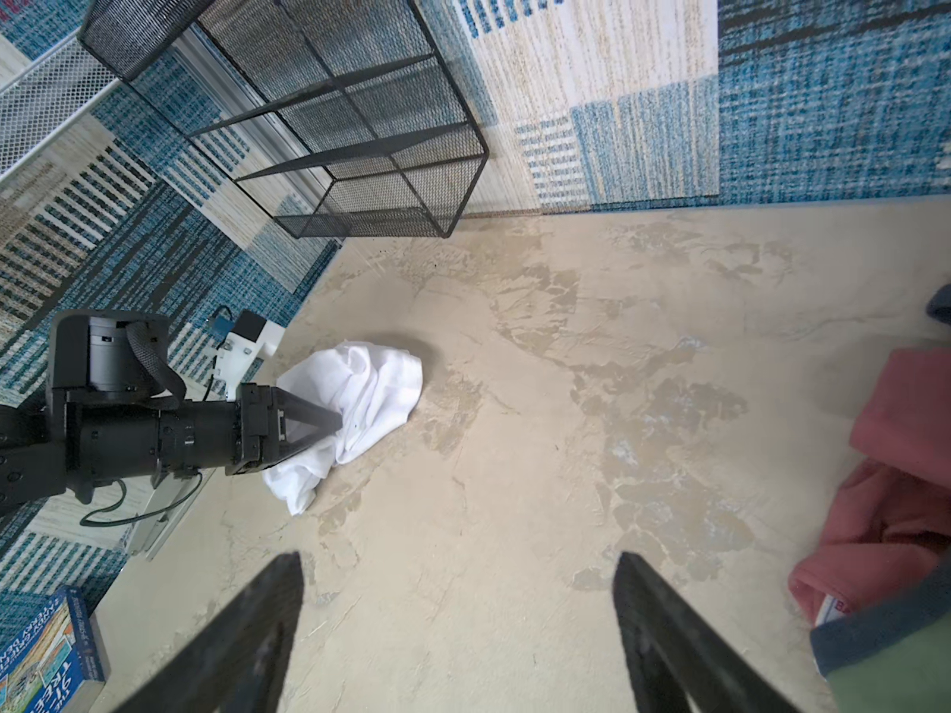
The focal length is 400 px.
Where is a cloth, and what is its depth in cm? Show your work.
Pixel: (362, 379)
Edge pixels: (294, 367), (367, 450)
Size in pixels = √((367 − 294)² + (450 − 367)²) = 111 px
Real size ≈ 12.0 cm
Distance = focal length × real size / size in pixels = 400 × 12.0 / 111 = 43.2 cm
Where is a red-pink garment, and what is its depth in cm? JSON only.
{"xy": [921, 456], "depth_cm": 18.3}
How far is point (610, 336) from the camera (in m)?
0.366
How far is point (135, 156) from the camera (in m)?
0.558
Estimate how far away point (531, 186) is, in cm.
50.3
